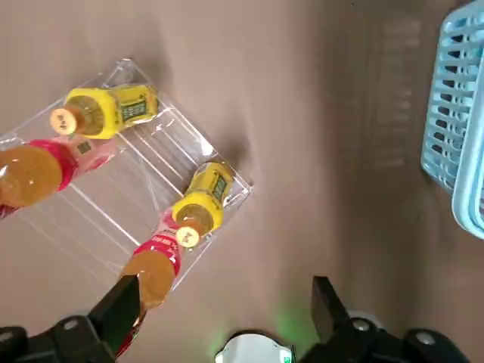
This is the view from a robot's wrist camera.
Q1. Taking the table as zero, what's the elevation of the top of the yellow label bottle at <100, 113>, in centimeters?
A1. 22.1

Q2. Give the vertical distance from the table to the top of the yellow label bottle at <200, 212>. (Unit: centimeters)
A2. 22.0

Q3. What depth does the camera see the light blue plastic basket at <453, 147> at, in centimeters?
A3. 41.0

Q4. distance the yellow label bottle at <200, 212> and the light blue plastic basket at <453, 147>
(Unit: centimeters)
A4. 36.5

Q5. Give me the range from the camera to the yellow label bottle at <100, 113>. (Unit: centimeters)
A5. 34.6

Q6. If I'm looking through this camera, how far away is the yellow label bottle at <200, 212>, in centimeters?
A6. 38.0

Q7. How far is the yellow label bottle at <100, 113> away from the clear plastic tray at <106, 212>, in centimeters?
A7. 31.7

